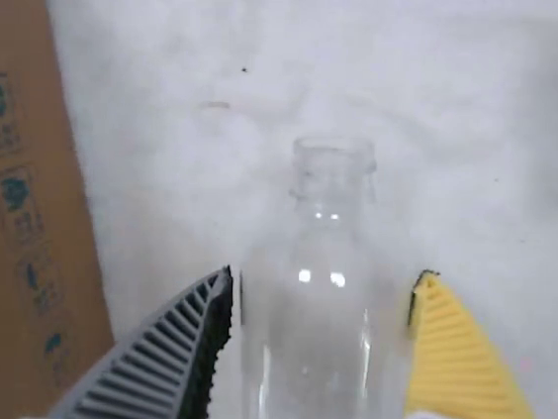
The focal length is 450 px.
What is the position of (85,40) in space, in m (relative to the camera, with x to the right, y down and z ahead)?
(-0.061, -0.053, 0.140)

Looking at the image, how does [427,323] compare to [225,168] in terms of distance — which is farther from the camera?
[225,168]

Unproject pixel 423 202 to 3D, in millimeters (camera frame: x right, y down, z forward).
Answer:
(43, -2, 135)

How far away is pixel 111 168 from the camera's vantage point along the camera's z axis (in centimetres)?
15.1

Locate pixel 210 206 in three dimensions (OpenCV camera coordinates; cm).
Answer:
(-2.3, -0.1, 15.0)

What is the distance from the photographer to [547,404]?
0.473ft

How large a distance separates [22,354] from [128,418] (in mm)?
62

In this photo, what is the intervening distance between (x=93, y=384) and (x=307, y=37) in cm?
10.2

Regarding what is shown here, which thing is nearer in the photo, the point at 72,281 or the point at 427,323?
the point at 427,323

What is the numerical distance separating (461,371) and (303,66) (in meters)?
0.089

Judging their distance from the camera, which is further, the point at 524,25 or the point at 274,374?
the point at 274,374

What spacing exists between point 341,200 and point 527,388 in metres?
0.085

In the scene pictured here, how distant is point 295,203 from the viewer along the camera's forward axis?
0.471ft

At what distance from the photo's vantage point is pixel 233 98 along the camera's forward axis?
136 millimetres

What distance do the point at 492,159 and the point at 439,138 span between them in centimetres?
1.6

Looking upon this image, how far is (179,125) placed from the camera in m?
0.142

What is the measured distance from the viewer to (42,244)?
5.14 inches

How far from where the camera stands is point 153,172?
0.488 feet

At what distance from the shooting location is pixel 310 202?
0.142m

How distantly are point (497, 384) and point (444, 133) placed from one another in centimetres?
6.8

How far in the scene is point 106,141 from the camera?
14.9 centimetres
